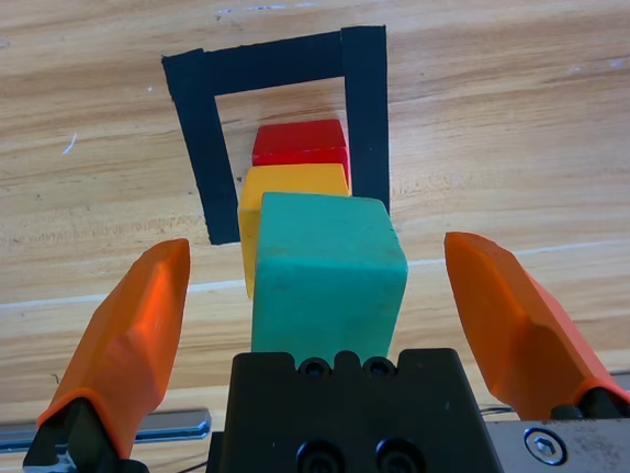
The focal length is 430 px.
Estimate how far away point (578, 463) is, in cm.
6.6
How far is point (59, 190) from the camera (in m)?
0.23
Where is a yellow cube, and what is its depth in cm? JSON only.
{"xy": [322, 178], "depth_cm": 16.7}
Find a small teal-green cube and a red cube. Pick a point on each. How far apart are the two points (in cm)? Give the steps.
Small teal-green cube: pixel (332, 269), depth ≈ 11.0 cm
Red cube: pixel (315, 142), depth ≈ 18.6 cm
Difference across the image ≈ 4.7 cm
Depth difference = 18.6 - 11.0 = 7.6 cm
Distance = sqrt(difference across the image^2 + depth difference^2) = sqrt(4.7^2 + 7.6^2) = 8.9 cm
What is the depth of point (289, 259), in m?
0.11
